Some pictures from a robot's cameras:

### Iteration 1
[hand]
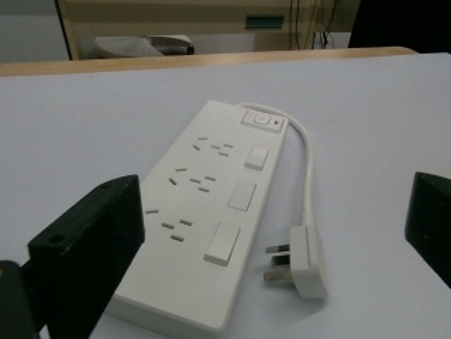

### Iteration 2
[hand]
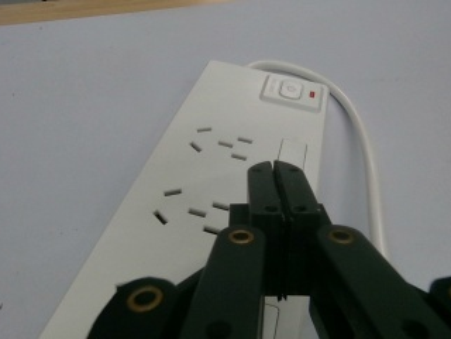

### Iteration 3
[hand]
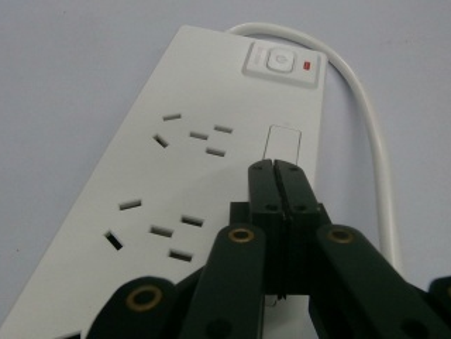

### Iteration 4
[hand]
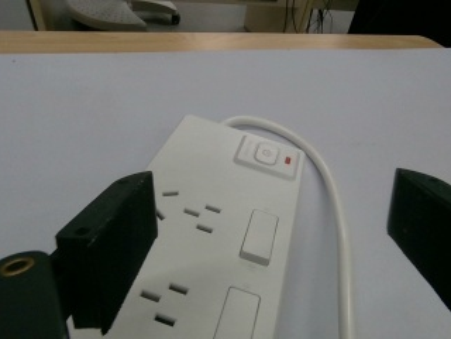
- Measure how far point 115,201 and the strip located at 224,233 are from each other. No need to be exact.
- About 76 millimetres.
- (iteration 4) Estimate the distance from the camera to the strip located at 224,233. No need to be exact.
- About 147 millimetres.
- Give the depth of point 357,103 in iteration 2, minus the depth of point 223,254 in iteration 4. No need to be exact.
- 93 millimetres.
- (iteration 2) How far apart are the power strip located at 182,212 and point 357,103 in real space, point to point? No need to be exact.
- About 169 millimetres.
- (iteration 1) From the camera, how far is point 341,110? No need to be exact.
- About 374 millimetres.
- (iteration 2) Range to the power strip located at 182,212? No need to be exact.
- About 137 millimetres.
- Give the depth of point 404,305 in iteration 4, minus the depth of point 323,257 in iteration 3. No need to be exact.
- 94 millimetres.
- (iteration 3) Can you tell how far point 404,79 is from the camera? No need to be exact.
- About 194 millimetres.
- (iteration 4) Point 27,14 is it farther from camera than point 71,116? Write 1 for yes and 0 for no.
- 1
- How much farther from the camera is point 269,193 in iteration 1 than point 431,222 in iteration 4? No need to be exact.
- 174 millimetres.
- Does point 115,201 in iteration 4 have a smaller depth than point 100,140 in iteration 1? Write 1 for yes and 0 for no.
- 1
